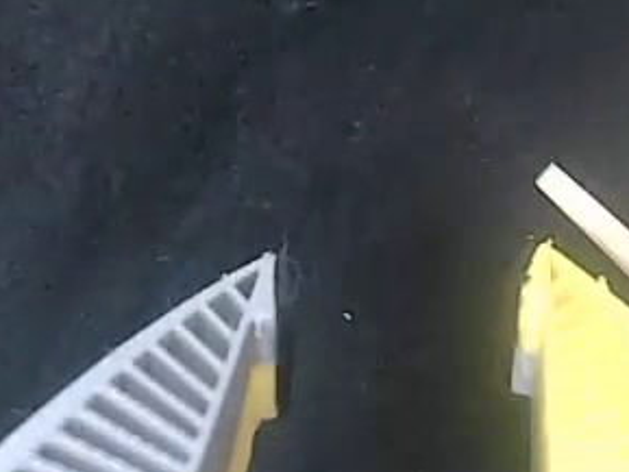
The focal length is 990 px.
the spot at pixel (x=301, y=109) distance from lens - 0.158 m
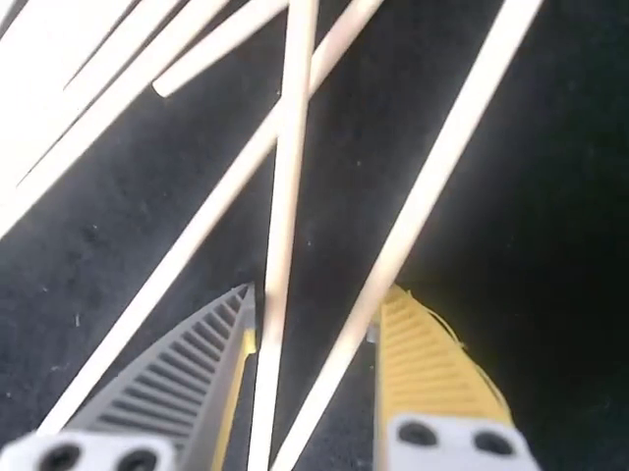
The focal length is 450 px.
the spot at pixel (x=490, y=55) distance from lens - 0.112 m
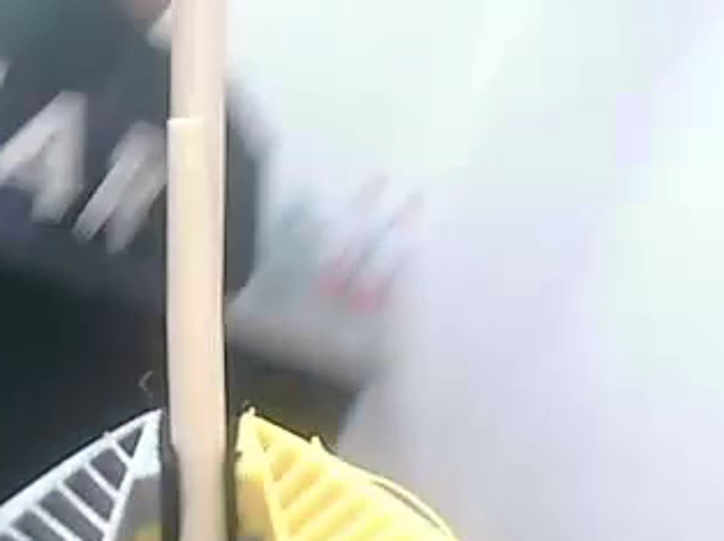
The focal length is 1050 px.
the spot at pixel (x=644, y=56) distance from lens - 1.486 m
